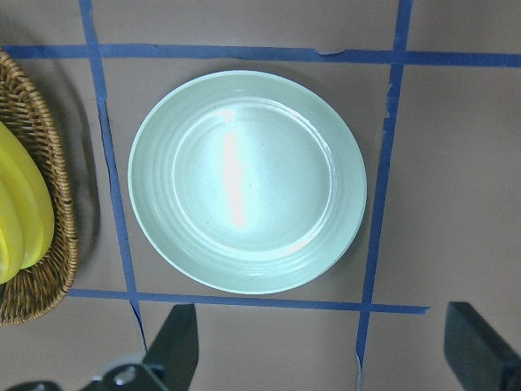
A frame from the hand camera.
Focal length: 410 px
Your fingertips get to the plate @ column 246, row 177 if you move the hand 5.4 cm left, 2.6 cm up and 20.6 cm forward.
